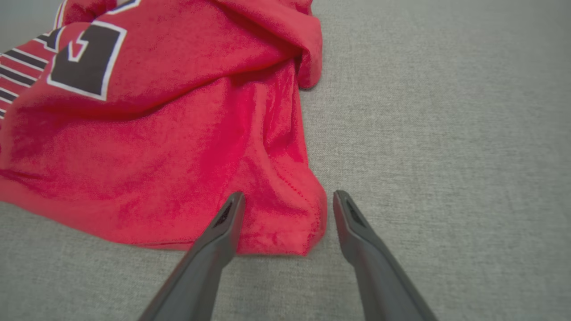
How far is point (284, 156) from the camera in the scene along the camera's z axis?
12.6 cm

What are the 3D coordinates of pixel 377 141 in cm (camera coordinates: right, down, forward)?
(5.5, -2.2, 13.0)

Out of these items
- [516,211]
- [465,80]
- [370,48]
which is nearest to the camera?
[516,211]

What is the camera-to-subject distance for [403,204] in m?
0.112

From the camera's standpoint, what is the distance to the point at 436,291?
0.313 ft

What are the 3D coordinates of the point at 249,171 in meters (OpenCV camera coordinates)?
(-0.019, -0.003, 0.116)

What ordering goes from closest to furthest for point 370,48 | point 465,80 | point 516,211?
point 516,211
point 465,80
point 370,48

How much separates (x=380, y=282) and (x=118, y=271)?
0.408ft

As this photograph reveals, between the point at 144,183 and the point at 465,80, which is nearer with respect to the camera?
the point at 144,183

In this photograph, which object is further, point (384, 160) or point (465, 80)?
point (465, 80)

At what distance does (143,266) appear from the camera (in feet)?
0.363

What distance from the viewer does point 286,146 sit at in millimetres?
129

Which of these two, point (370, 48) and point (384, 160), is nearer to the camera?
point (384, 160)

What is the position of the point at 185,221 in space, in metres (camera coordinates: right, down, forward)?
(-0.053, 0.023, 0.116)

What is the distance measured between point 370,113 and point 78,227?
186 mm

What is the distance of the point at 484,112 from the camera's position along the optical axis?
0.452 ft

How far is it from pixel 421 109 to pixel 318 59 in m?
0.075

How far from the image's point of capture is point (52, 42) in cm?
14.7

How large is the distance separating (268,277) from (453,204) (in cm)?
10.0

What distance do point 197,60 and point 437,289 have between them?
0.172 m

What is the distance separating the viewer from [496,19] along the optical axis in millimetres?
207

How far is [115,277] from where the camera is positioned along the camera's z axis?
0.109m

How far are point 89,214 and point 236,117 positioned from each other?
100mm
